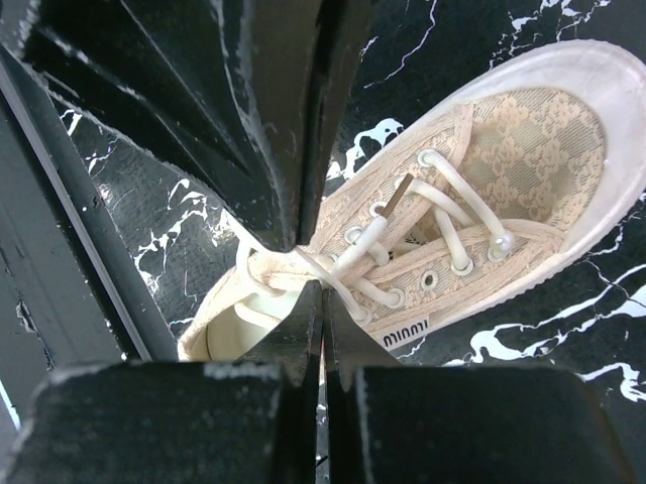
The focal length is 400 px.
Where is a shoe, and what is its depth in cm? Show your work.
Position in the image: (526, 163)
Opposite edges: (377, 154), (475, 312)
Size in pixels = √((475 - 377)² + (312 - 154)²) = 186 px
True size ≈ 8.3 cm
Depth = focal length · true size / size in pixels = 400 · 8.3 / 186 = 17.8 cm
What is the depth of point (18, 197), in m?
0.31
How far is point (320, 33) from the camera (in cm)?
6.7
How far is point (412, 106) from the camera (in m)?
0.22
